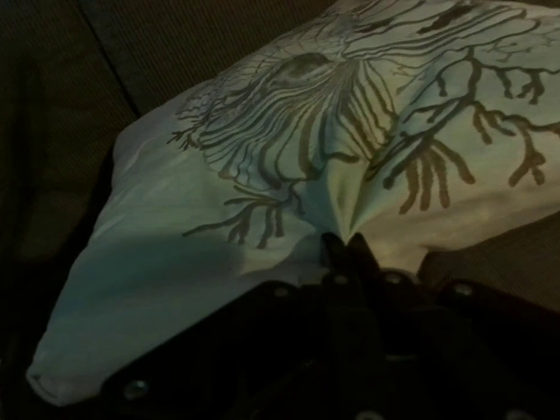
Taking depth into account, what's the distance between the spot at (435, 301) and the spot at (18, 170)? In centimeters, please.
59.6
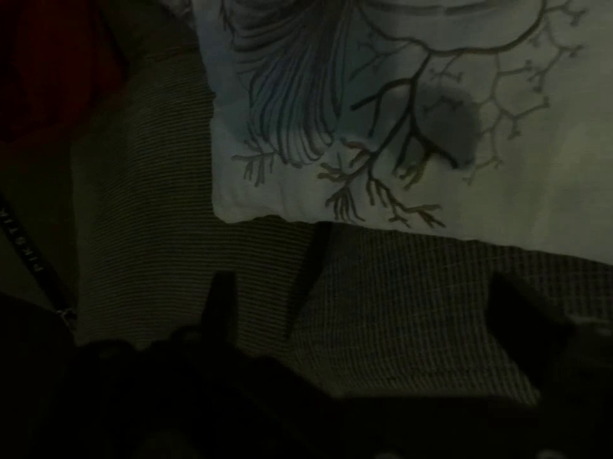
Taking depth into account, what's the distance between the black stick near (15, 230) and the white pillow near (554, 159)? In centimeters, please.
81.6
